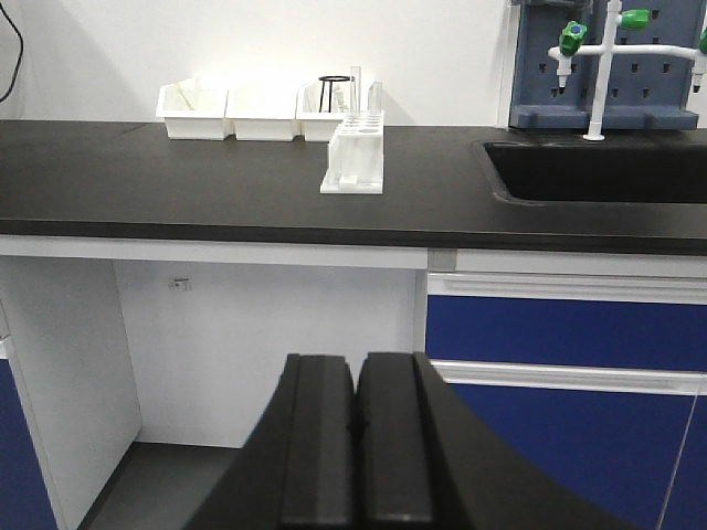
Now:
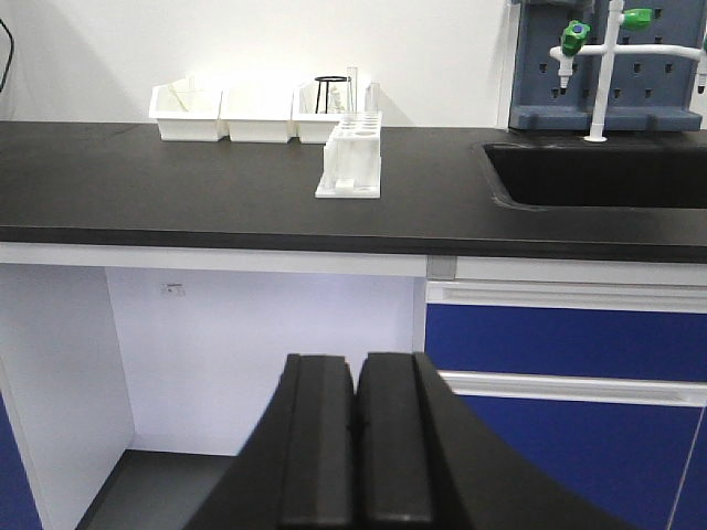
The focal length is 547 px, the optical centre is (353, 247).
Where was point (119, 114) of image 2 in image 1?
[127, 113]
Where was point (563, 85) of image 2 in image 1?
[562, 84]
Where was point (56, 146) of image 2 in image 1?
[66, 144]
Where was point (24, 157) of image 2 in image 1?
[35, 154]
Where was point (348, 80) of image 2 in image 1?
[351, 79]
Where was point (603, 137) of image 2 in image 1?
[601, 135]
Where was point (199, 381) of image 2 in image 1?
[205, 374]
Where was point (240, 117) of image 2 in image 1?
[245, 116]
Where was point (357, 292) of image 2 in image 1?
[360, 286]
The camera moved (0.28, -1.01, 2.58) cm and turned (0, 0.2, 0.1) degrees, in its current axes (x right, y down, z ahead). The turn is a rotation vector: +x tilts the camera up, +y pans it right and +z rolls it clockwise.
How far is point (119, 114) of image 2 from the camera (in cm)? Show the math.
In image 1: (127, 113)
Lens distortion: small
Without the rotation = (127, 113) rotated by (0, -0.2, -0.1) degrees = (125, 113)
Disparity in x = 125 - 119 = 6 px, too small to triangulate
Depth by eye ≈ 143.7 cm
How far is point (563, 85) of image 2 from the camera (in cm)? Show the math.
In image 1: (562, 84)
Lens distortion: small
Without the rotation = (562, 84) rotated by (0, -0.2, -0.1) degrees = (560, 84)
Disparity in x = 560 - 563 = -3 px, too small to triangulate
Depth by eye ≈ 102.1 cm
